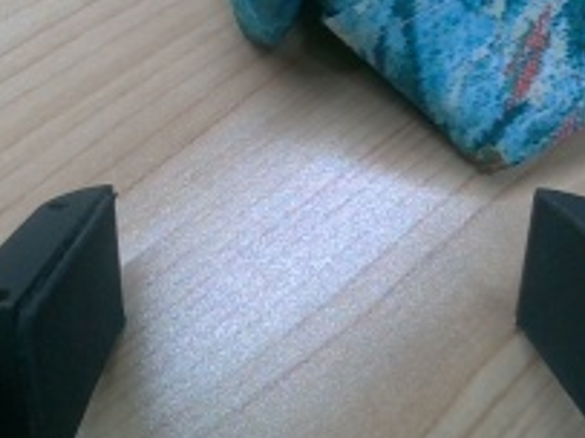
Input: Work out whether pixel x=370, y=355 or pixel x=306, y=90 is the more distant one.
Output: Pixel x=306, y=90
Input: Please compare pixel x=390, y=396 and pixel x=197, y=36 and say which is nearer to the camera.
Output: Pixel x=390, y=396
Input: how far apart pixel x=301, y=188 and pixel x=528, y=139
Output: ~42 millimetres
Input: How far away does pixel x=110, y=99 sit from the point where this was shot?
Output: ~126 millimetres
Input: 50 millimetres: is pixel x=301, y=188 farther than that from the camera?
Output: Yes
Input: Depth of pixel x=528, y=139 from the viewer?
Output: ~114 millimetres
